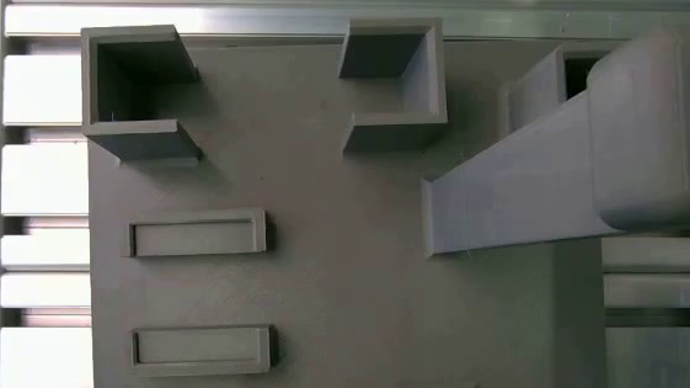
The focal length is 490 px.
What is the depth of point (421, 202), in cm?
20.5
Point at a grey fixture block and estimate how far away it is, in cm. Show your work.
Pixel: (191, 350)
Edge pixels: (131, 353), (269, 349)
Apparent size = sqrt((269 - 131)^2 + (353 - 349)^2) = 138 px
True size ≈ 5.5 cm
Depth = focal length * true size / apparent size = 490 * 5.5 / 138 = 19.5 cm
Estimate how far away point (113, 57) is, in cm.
17.9
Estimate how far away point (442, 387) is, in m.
0.204
